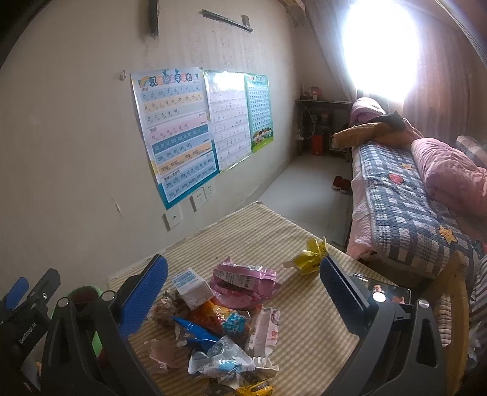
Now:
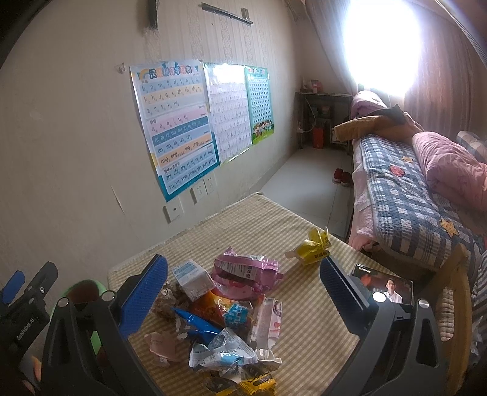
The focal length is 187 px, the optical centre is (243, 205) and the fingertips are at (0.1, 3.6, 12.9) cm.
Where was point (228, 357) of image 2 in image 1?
[227, 364]
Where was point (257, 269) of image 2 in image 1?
[255, 279]
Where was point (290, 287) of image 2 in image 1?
[288, 296]
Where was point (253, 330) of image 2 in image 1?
[251, 339]
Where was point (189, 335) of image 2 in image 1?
[188, 342]
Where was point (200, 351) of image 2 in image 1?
[199, 358]
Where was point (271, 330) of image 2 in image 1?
[269, 338]
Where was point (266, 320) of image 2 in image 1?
[263, 329]
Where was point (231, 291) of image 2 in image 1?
[230, 301]
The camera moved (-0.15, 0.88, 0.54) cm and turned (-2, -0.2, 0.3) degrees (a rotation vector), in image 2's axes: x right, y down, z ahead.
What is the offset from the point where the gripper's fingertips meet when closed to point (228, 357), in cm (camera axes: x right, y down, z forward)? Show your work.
Match in image 1: (227, 364)
Lens distortion: too large to triangulate
Depth ≈ 17.8 cm
Right of the camera ≈ -1.8 cm
Down from the camera ≈ 19.1 cm
Offset = (right, down, depth) - fingertips = (-1.8, 19.1, 17.8) - (0.1, 3.6, 12.9) = (-1.9, 15.5, 4.9) cm
Between the fingers? no
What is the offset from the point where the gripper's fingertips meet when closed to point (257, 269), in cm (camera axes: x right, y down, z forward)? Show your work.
Match in image 1: (255, 279)
Lens distortion: small
Corrected for the turn = (255, 279) rotated by (2, 0.2, -0.3) degrees = (256, 272)
Shift in y = 272 - 269 = 3 px, too small to triangulate
Depth ≈ 31.5 cm
Right of the camera ≈ 2.4 cm
Down from the camera ≈ 11.1 cm
Offset = (right, down, depth) - fingertips = (2.4, 11.1, 31.5) - (0.1, 3.6, 12.9) = (2.3, 7.5, 18.6) cm
Between the fingers? no
